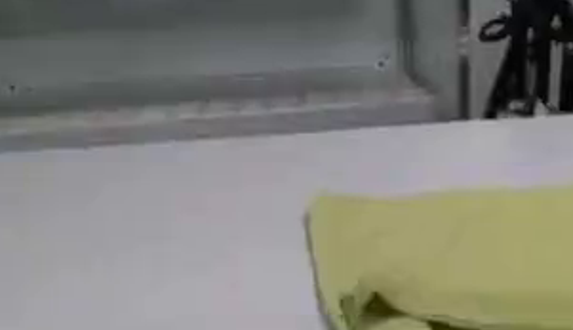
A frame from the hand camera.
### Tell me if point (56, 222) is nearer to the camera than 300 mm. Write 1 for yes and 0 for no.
0

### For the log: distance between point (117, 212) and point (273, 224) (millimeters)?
128

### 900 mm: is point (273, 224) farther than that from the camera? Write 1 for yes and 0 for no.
0

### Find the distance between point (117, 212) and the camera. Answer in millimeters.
496

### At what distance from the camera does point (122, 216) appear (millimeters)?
485

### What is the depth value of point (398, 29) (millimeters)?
1433

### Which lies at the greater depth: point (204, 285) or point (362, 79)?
point (362, 79)

